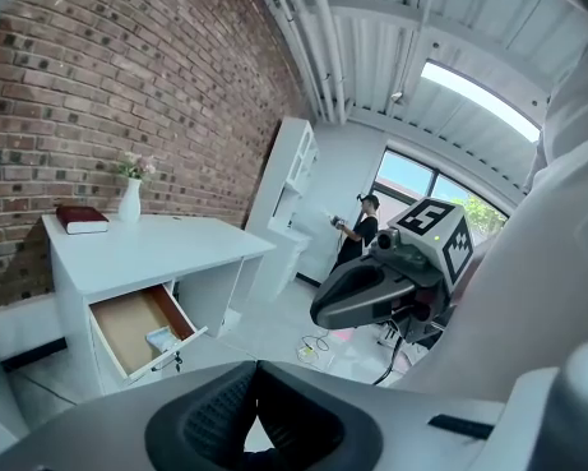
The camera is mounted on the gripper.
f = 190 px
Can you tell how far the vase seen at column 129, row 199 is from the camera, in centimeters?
Approx. 71.3 centimeters.
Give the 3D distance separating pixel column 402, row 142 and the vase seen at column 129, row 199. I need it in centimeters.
Approx. 382.1 centimeters.
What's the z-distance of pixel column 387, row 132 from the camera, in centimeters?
Approx. 314.1 centimeters.
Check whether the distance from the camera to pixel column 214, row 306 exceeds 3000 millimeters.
No.
